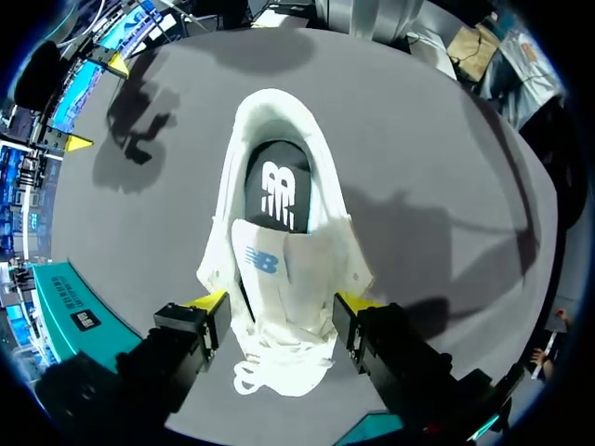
<question>Please report how much more distance separates the camera from point column 251, row 203 than from point column 204, row 360.</question>
<answer>Point column 251, row 203 is 117 mm farther back.</answer>
<question>Say which is more distant from the camera: the black insole at column 277, row 185 or point column 284, row 372.</question>
<answer>The black insole at column 277, row 185 is farther.</answer>
<question>Estimate the distance from the camera to point column 438, row 317.</question>
<answer>That's 190 mm.</answer>
<question>Range to point column 184, row 212?</question>
<answer>I'd say 225 mm.</answer>
<question>Need to know the nearer one: point column 399, row 215 or point column 132, row 164.</question>
<answer>Point column 399, row 215 sits closer.</answer>
<question>Judging from the image, how far is the black insole at column 277, row 185 from point column 438, row 317?</question>
<answer>Close to 270 mm.</answer>
<question>What's the straight distance from point column 251, row 203 over to point column 184, row 212?</question>
<answer>About 111 mm apart.</answer>
